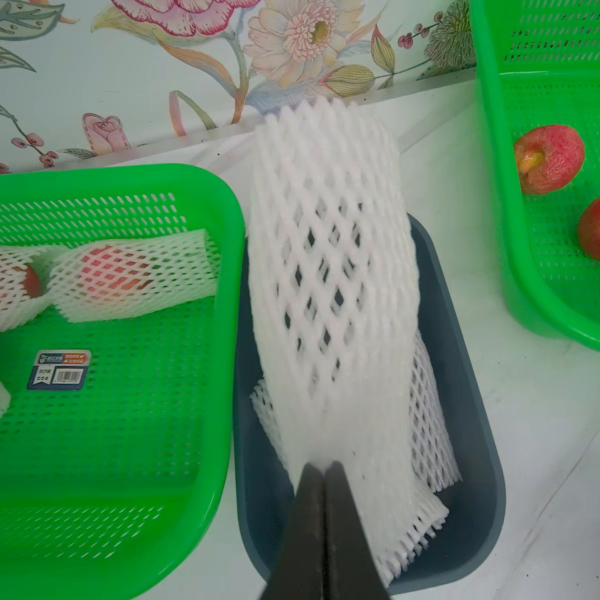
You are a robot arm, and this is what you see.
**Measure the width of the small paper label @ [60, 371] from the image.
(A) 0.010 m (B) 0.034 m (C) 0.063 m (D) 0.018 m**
B

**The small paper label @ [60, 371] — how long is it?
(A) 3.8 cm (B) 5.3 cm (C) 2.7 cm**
B

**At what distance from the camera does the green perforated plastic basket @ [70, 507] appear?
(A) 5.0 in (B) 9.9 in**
B

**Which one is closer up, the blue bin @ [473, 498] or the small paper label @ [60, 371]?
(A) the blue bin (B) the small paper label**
A

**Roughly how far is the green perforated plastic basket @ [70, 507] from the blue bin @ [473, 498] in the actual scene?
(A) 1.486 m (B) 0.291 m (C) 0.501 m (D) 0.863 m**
B

